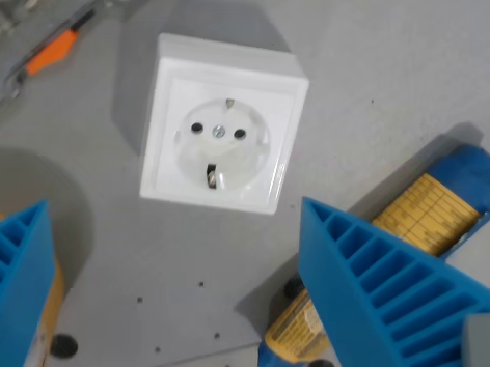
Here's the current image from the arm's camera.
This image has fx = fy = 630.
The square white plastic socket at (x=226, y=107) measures 2.4 inches across.
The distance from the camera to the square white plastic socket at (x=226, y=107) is 10.5 inches.
